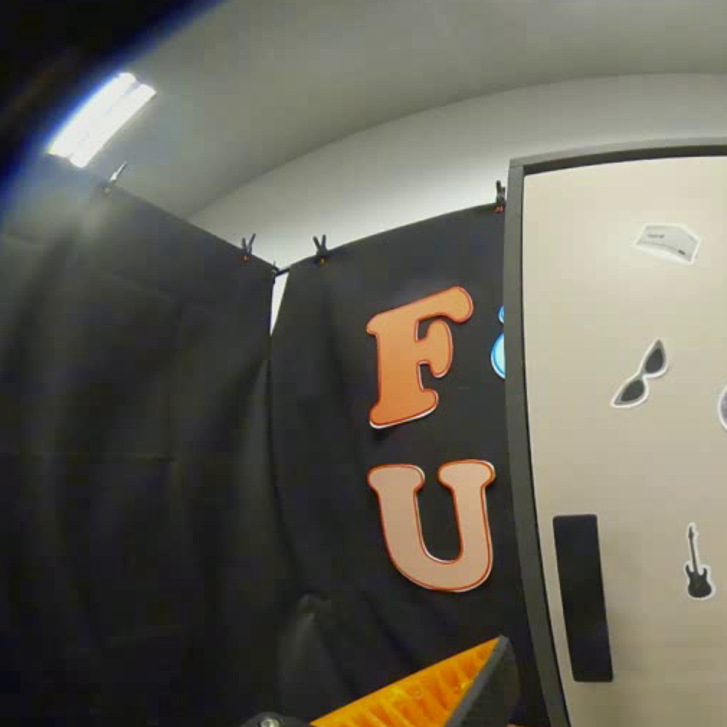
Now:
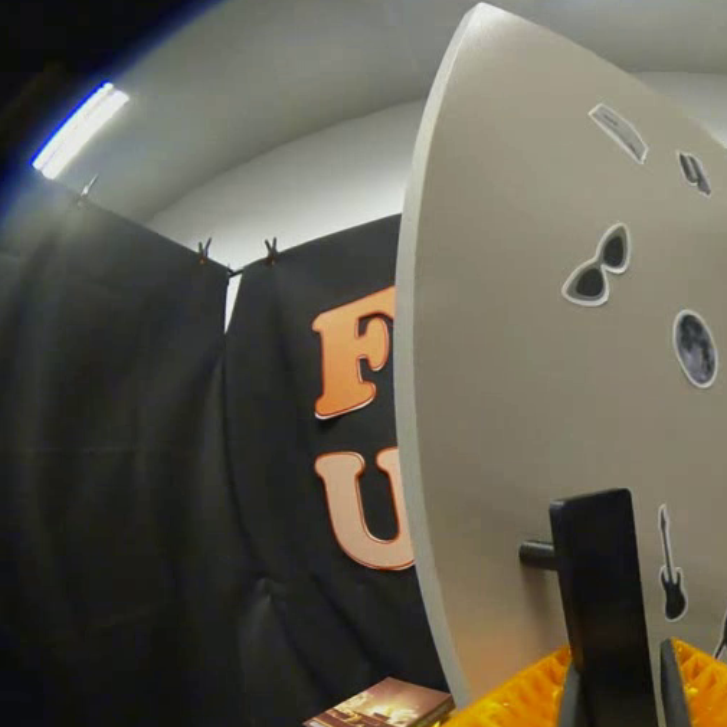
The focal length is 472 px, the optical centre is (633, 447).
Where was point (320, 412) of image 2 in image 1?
[375, 421]
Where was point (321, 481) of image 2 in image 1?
[375, 495]
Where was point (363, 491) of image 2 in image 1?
[422, 507]
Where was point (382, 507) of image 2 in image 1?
[443, 524]
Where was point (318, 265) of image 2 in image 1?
[373, 264]
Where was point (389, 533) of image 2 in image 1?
[450, 552]
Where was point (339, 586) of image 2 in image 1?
[390, 606]
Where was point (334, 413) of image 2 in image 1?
[391, 422]
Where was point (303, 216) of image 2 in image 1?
[355, 214]
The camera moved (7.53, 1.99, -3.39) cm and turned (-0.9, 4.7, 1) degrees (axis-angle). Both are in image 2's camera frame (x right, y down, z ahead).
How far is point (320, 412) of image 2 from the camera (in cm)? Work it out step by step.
Same point in image 1: (375, 421)
Lens distortion: too large to triangulate
Estimated depth: about 82.1 cm
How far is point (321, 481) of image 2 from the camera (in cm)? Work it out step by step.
Same point in image 1: (375, 495)
Lens distortion: too large to triangulate
Estimated depth: about 81.5 cm
